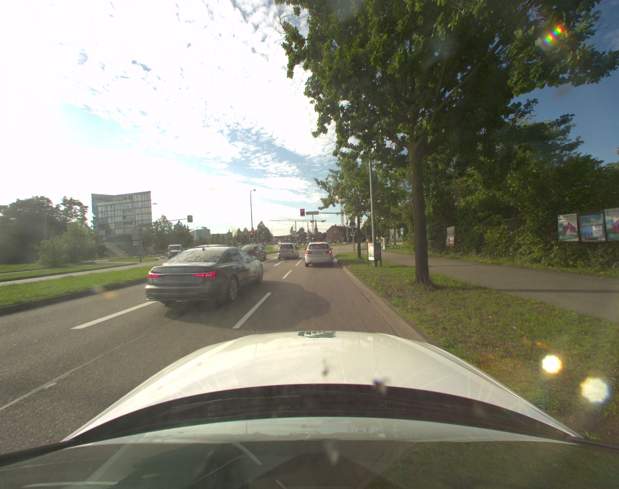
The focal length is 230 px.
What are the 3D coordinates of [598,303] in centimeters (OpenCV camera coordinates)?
(521, 109, 424)

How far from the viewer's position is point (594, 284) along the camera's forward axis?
5426mm

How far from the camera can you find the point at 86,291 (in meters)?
7.54

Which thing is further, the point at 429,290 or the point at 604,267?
the point at 604,267

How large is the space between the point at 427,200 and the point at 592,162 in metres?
5.27

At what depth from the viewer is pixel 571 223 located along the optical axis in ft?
23.9

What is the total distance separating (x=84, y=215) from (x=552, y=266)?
85.0m

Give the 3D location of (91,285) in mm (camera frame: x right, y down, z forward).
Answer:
(-7838, 1470, 8161)

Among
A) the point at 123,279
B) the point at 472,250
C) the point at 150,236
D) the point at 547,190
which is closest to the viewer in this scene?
the point at 547,190

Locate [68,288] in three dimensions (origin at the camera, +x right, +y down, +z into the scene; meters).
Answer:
(-7.95, 1.44, 7.51)

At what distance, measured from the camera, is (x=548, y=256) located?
7839 mm

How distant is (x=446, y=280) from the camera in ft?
23.3

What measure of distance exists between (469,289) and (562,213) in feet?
16.9

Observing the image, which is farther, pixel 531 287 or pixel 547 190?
pixel 547 190

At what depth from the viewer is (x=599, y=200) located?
6.80 metres

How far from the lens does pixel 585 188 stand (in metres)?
7.33

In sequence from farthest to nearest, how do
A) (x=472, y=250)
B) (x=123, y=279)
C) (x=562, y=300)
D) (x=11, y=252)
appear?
1. (x=11, y=252)
2. (x=472, y=250)
3. (x=123, y=279)
4. (x=562, y=300)

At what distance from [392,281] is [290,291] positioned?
10.8ft

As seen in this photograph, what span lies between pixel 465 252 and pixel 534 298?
8.87 metres

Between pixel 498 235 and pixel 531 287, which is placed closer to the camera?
pixel 531 287

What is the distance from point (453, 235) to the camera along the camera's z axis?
1380 centimetres

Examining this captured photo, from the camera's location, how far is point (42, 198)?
5561cm

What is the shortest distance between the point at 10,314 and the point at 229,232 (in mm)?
25011
